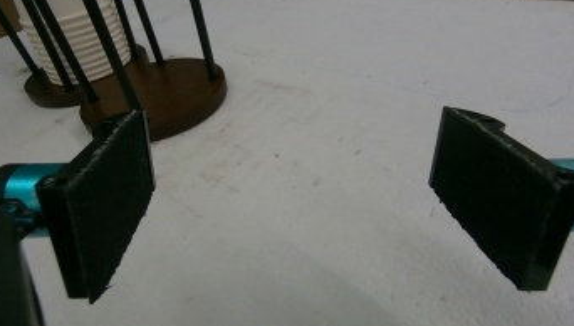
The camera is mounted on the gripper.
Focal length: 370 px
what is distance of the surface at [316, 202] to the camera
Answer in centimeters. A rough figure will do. about 18 cm
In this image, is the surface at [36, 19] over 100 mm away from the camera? yes
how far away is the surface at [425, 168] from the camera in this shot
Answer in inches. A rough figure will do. about 7 in
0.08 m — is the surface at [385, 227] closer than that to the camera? no
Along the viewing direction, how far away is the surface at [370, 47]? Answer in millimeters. about 303 mm
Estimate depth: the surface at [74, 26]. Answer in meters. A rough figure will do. about 0.26 m
